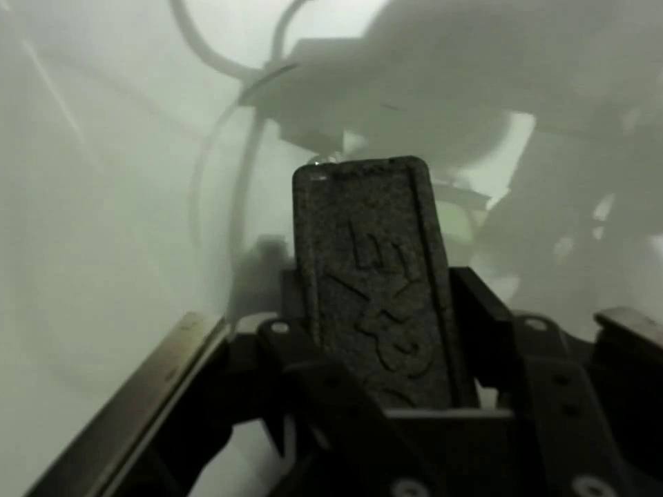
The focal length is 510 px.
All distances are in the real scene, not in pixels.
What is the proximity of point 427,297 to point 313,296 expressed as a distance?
0.112ft

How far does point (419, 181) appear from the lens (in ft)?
0.556

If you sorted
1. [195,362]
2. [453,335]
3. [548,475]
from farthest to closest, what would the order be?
[453,335]
[195,362]
[548,475]

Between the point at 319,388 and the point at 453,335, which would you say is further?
the point at 453,335

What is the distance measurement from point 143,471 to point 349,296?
0.084m

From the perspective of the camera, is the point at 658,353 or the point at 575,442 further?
the point at 658,353

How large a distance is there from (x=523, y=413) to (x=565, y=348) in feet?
0.097

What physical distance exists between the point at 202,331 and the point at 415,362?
0.062m

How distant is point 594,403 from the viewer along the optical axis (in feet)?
0.311

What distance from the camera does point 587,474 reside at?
0.248 feet

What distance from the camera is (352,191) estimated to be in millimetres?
169

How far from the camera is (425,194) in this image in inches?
6.55

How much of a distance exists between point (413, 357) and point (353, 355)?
17 millimetres

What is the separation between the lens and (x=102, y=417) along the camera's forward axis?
3.51 inches

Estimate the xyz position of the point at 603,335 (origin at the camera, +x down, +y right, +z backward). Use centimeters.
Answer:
(2.1, 6.4, -12.7)

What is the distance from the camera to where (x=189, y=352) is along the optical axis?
4.27 inches

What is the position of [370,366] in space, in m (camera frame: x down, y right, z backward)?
(0.033, 0.011, -0.144)

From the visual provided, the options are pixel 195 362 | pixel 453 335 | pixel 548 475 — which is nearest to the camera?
pixel 548 475

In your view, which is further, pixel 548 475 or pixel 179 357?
pixel 179 357

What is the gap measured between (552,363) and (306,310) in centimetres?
6.5

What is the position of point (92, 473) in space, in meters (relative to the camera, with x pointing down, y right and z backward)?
(0.035, -0.037, -0.077)

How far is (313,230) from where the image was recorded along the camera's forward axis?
0.162m

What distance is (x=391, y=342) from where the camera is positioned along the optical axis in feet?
0.482
